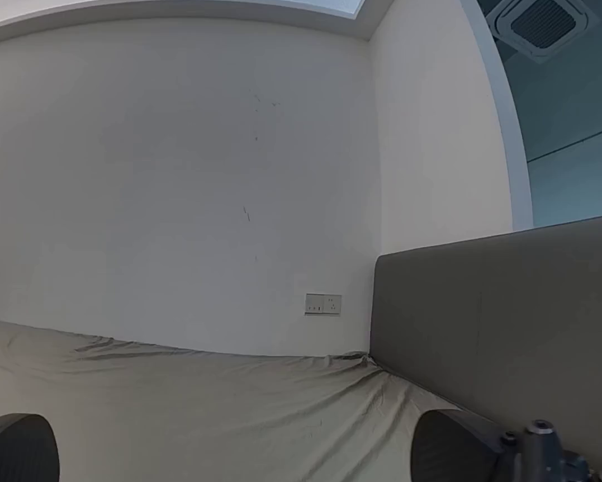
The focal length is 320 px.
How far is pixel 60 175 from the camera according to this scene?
4.137 feet

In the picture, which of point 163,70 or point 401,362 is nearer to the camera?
point 401,362

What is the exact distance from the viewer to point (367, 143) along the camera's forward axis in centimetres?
164.5

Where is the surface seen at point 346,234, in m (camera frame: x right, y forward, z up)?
(0.226, 1.554, 0.035)

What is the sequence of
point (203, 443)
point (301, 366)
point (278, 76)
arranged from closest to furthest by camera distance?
point (203, 443) < point (301, 366) < point (278, 76)

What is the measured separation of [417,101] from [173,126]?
45.67 inches

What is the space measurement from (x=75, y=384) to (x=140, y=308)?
642mm

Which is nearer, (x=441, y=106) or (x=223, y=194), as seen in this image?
(x=441, y=106)

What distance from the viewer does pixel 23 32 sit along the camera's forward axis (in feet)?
4.075

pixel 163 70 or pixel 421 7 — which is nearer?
pixel 421 7

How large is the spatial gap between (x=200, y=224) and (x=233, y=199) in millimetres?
194

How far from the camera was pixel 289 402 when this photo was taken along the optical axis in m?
0.824

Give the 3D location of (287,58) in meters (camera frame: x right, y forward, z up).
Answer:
(-0.038, 1.619, 1.031)

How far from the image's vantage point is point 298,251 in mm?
1489

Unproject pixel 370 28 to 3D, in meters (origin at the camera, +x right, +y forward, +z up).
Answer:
(0.477, 1.664, 1.291)

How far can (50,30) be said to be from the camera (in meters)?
1.318

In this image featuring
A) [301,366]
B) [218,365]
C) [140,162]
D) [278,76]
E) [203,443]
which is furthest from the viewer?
[278,76]

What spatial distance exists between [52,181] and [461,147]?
5.992ft

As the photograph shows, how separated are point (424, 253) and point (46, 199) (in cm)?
173.8

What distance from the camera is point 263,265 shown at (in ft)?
4.741

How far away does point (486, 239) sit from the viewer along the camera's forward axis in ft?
2.745

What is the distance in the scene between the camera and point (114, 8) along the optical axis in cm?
133.3

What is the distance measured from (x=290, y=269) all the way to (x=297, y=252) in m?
0.086
